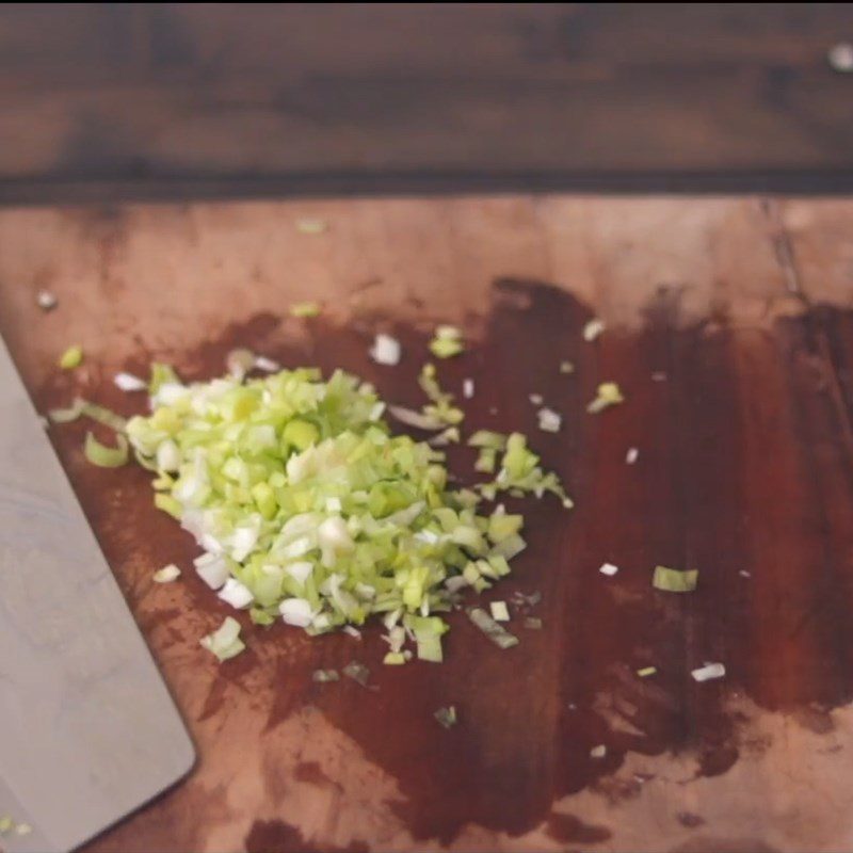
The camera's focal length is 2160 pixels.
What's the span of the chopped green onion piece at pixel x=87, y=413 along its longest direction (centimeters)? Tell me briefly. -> It's 1.8 centimeters long.
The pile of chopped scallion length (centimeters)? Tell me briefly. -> Estimated 10.8 centimeters.
